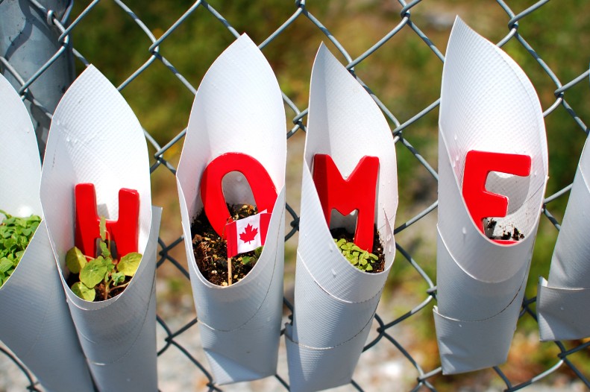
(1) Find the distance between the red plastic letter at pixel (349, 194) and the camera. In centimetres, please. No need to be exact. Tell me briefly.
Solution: 60 centimetres, roughly.
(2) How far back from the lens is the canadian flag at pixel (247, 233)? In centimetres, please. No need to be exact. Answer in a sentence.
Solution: That's 59 centimetres.
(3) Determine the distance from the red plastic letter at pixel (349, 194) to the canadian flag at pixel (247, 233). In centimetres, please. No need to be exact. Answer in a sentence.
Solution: They're about 7 centimetres apart.
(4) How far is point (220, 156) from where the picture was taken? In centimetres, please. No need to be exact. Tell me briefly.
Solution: Roughly 62 centimetres.
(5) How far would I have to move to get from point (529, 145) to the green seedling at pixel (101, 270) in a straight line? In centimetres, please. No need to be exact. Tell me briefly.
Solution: Just about 28 centimetres.
